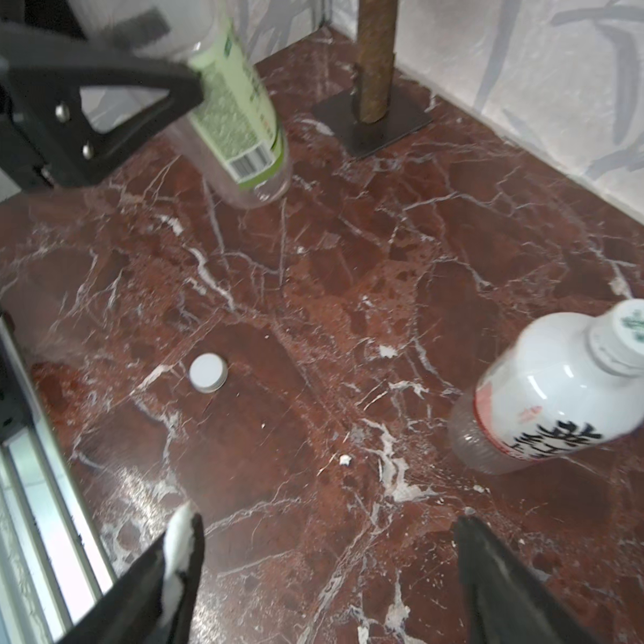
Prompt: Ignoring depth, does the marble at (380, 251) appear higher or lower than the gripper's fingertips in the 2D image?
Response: In the 2D image, the marble at (380, 251) appears higher than the gripper's fingertips.

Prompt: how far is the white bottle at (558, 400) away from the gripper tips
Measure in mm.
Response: The white bottle at (558, 400) is 166 millimeters away.

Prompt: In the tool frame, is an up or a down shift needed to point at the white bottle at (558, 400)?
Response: Go down.

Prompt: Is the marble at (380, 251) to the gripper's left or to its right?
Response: I'm going with right.

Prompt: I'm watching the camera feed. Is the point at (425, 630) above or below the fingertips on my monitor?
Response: In the image, the point at (425, 630) is below the fingertips.

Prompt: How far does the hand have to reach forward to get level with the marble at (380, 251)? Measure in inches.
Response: Approximately 15.9 inches.

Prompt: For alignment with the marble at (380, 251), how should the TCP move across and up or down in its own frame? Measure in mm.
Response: Move the gripper 67 millimeters to the right and 44 millimeters down.

